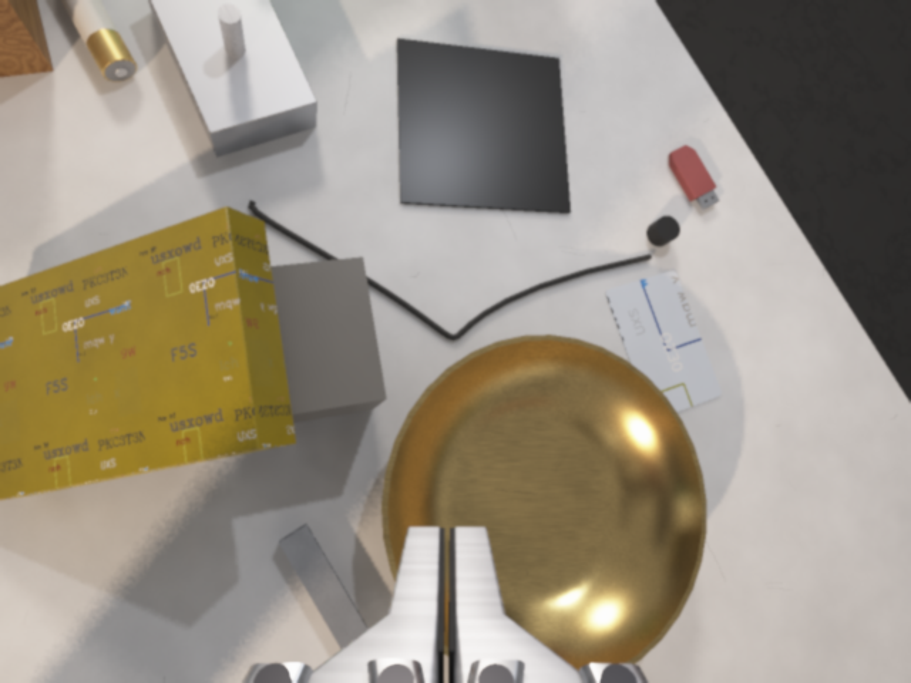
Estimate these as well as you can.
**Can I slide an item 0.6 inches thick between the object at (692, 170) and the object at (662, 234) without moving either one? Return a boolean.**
True

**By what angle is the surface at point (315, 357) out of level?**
0 deg

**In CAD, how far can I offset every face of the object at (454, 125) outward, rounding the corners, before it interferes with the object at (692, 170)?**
2.9 inches

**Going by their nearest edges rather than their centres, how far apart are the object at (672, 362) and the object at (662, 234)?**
0.7 inches

